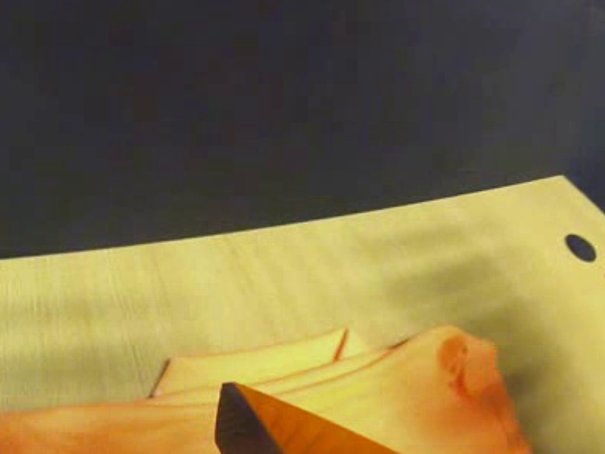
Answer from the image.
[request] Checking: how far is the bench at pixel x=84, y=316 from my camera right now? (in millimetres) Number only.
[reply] 373
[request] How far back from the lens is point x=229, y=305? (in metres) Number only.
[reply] 0.422
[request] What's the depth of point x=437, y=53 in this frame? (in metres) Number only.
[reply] 0.433
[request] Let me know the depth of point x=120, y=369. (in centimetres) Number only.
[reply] 34.7
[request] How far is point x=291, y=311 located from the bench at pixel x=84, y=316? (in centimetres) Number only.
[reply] 17.7
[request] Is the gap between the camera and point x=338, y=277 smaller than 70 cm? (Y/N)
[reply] Y.
